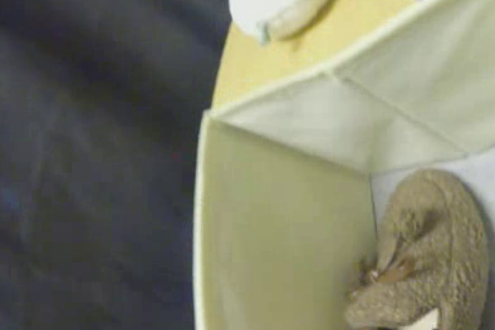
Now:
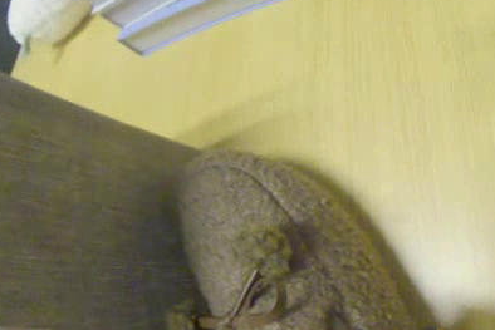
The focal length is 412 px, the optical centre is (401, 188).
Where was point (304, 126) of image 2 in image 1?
out of view
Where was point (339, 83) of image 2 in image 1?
out of view
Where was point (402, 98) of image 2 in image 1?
out of view
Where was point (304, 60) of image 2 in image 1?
out of view
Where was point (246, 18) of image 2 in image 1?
out of view
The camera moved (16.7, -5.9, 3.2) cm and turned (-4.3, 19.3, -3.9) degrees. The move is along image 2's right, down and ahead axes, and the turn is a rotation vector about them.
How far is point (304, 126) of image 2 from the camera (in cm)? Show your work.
In image 1: out of view, so can't triangulate
Estimated depth ≈ 25.7 cm
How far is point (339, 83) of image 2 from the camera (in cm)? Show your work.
In image 1: out of view, so can't triangulate
Estimated depth ≈ 25.7 cm
